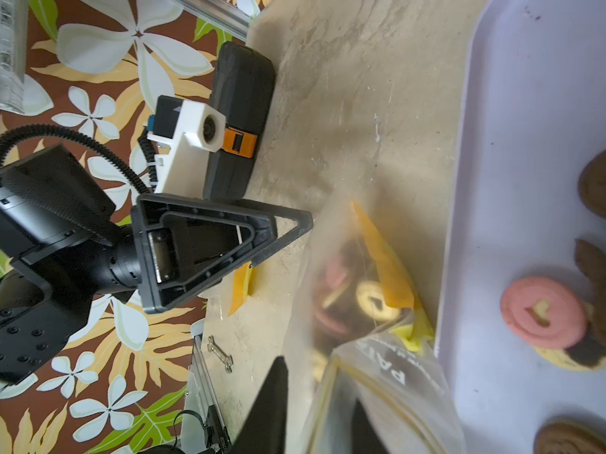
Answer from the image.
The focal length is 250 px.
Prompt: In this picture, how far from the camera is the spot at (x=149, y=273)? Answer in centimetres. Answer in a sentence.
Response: It's 14.7 centimetres away.

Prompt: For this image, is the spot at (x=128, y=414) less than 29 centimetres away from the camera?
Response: No.

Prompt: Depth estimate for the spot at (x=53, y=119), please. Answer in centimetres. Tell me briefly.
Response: Around 45.7 centimetres.

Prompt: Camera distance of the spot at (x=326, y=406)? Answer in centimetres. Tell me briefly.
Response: 8.2 centimetres from the camera.

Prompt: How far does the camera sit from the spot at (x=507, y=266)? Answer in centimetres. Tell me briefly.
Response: About 13.8 centimetres.

